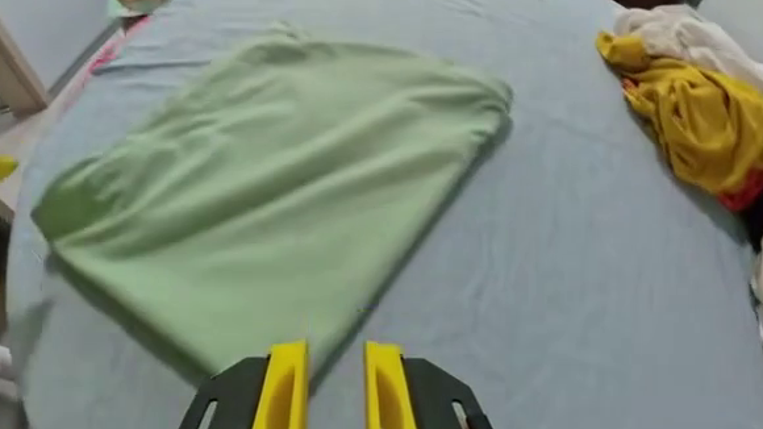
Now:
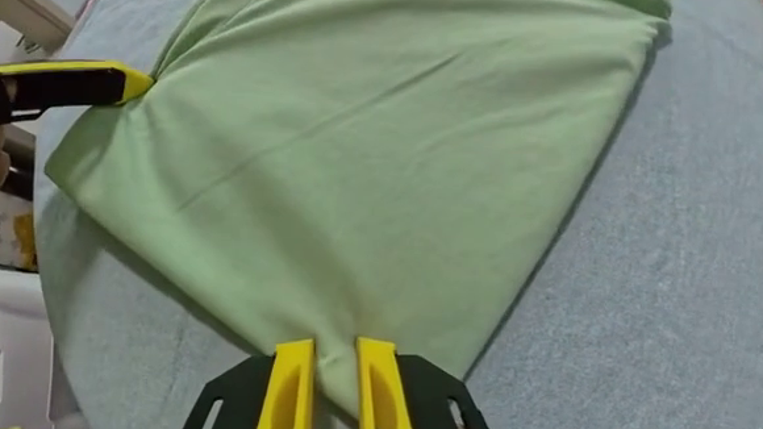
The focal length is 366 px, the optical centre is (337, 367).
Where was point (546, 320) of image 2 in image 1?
hidden
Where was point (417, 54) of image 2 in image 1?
[305, 156]
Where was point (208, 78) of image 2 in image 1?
[161, 164]
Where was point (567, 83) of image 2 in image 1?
[407, 171]
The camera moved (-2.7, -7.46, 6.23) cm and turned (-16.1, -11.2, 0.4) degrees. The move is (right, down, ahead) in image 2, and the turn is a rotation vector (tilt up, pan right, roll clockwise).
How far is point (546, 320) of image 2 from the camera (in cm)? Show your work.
Same point in image 1: hidden, so can't triangulate
Estimated depth ~ 18.3 cm
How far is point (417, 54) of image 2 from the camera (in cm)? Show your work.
Same point in image 1: (305, 156)
Lens distortion: too large to triangulate
Estimated depth ~ 17.7 cm
